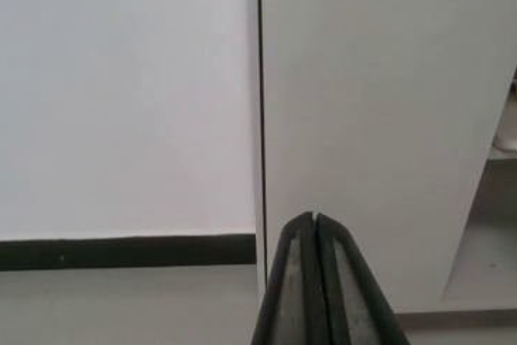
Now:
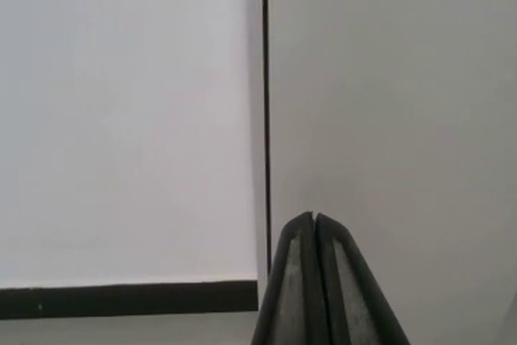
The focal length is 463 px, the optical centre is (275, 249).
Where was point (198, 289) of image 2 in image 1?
[204, 240]
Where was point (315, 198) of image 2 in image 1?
[301, 126]
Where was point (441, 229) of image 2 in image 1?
[402, 156]
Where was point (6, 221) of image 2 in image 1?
[36, 175]
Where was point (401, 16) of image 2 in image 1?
out of view
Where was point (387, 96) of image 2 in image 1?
[354, 42]
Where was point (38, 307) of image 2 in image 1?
[62, 257]
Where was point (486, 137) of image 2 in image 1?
[433, 77]
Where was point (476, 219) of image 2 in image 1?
[430, 148]
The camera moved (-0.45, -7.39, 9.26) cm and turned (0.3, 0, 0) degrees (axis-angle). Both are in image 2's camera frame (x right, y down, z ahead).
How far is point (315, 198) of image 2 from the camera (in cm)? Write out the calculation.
Match in image 1: (301, 126)
Lens distortion: small
With the camera's turn undone = (301, 126) rotated by (-0.3, 0, 0) degrees = (301, 129)
Shift in y = 129 − 198 = -69 px
Pixels from centre = 129 − 249 = -120 px
Depth = (focal length × move down − pixels from centre × move ahead) ÷ shift = (463 × (-7.39) − (-120) × 9.26) ÷ (-69) = (-3421.57 − (-1111.2)) ÷ (-69) = -2310.37 ÷ (-69) = 33.5 cm
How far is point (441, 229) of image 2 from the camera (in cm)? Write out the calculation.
Match in image 1: (402, 156)
Lens distortion: small
With the camera's turn undone = (402, 156) rotated by (-0.3, 0, 0) degrees = (402, 159)
Shift in y = 159 − 229 = -70 px
Pixels from centre = 159 − 249 = -90 px
Depth = (focal length × move down − pixels from centre × move ahead) ÷ shift = (463 × (-7.39) − (-90) × 9.26) ÷ (-70) = (-3421.57 − (-833.4)) ÷ (-70) = -2588.17 ÷ (-70) = 37.0 cm
